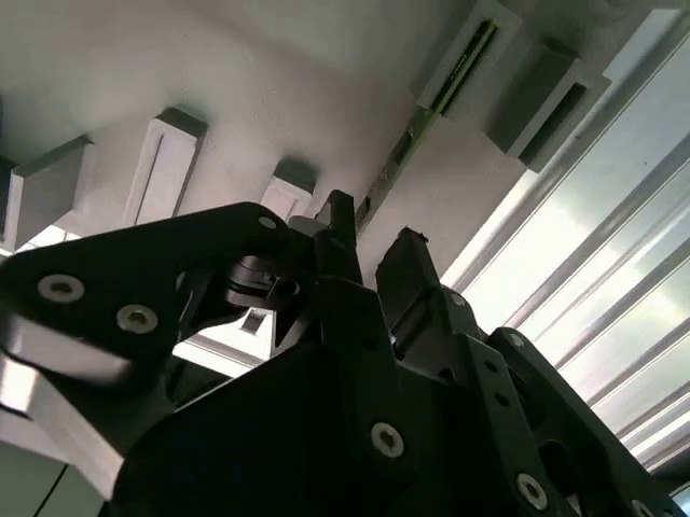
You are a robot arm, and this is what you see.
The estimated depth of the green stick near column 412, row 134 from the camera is 6.2 inches.
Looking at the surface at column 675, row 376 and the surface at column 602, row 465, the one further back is the surface at column 675, row 376.
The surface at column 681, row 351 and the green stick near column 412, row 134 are 7.9 inches apart.
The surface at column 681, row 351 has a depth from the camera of 9.1 inches.
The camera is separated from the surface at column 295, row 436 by 2.7 inches.
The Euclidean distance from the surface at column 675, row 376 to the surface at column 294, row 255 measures 9.9 inches.
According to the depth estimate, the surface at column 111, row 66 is 6.1 inches from the camera.
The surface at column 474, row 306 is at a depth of 8.6 inches.
